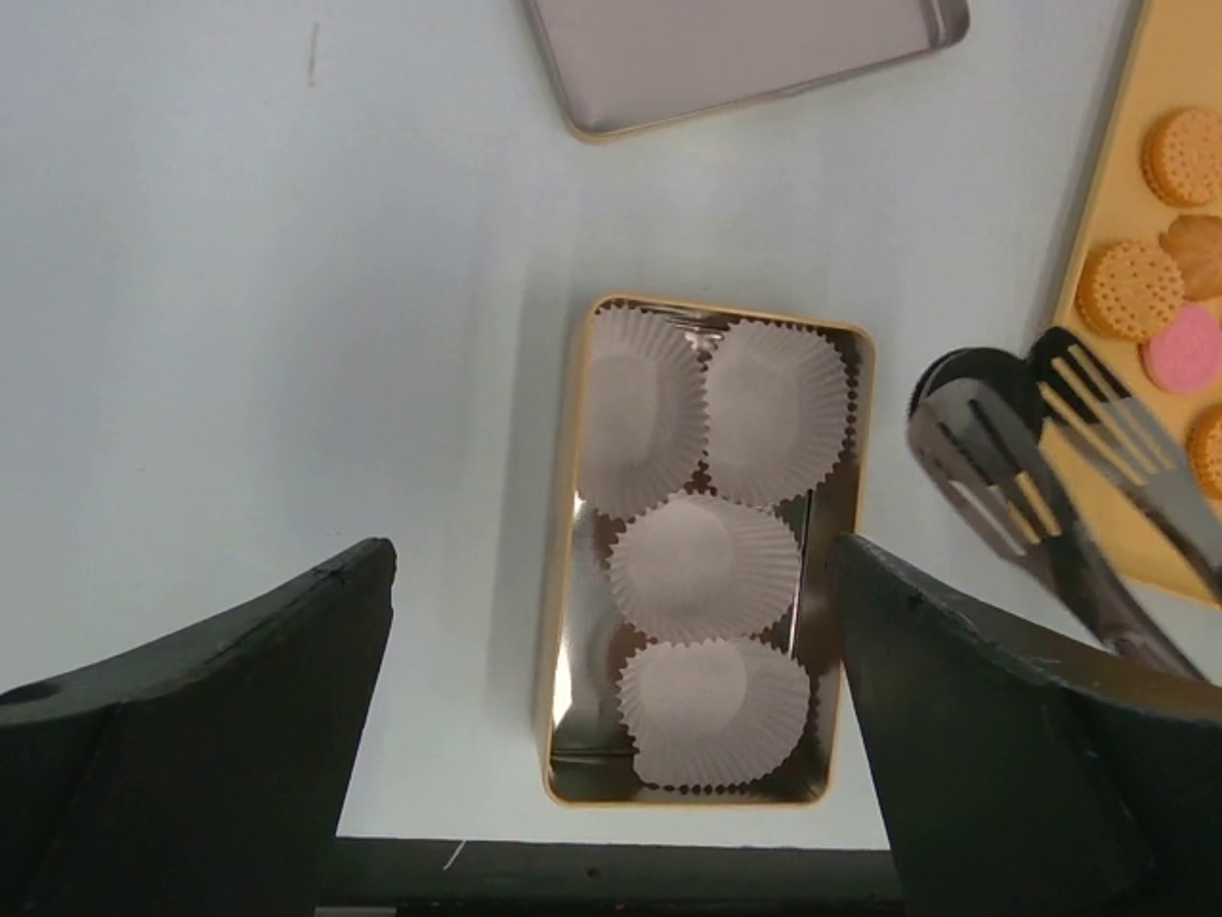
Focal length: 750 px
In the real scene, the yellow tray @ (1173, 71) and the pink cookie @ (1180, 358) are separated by 141 mm, point to point.
